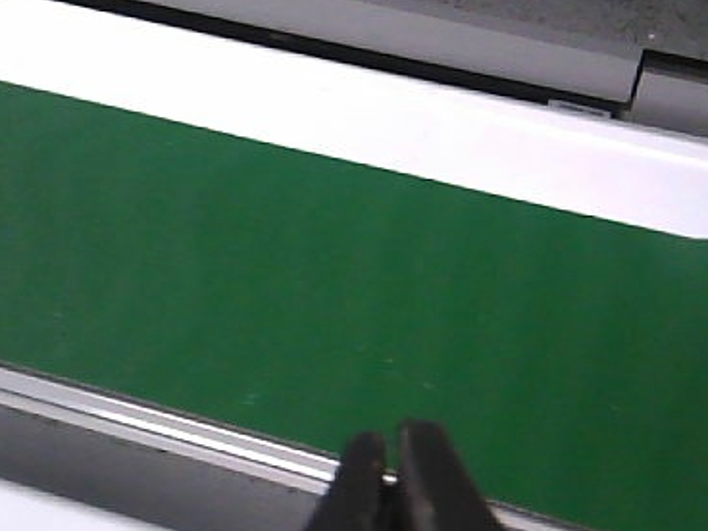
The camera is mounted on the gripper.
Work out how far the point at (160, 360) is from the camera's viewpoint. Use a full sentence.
Relative to the camera, the point at (160, 360) sits at a depth of 0.325 metres.
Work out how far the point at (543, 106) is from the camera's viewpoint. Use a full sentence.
Relative to the camera, the point at (543, 106) sits at a depth of 0.573 metres.
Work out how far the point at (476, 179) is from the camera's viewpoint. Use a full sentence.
Relative to the camera, the point at (476, 179) sits at a depth of 0.517 metres.
